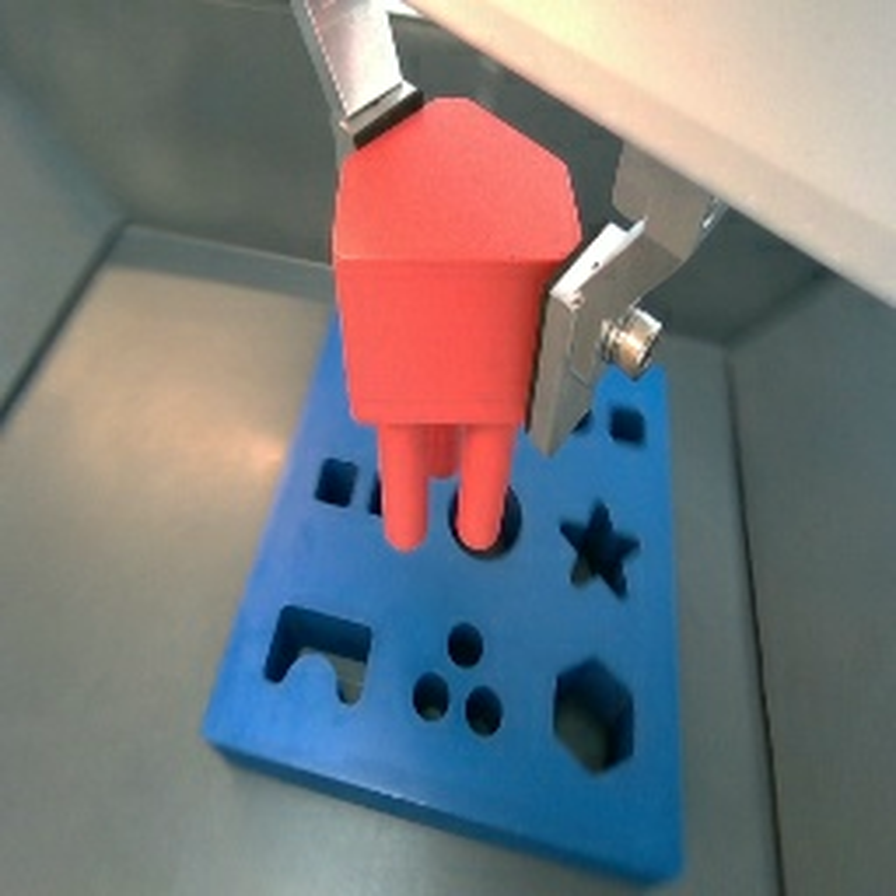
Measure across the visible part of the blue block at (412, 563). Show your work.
True size ≈ 22.3 cm
Opposite edges: (270, 526), (673, 632)
Size in the image = √((673 - 270)² + (632 - 526)²) = 417 px
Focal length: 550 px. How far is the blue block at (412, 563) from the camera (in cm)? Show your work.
Depth = focal length × true size / size in the image = 550 × 22.3 / 417 = 29.4 cm
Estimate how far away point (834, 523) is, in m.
0.32
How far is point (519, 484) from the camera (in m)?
0.32
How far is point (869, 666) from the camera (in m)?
0.28
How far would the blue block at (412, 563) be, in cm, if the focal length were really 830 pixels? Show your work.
Depth = focal length × true size / size in the image = 830 × 22.3 / 417 = 44.4 cm
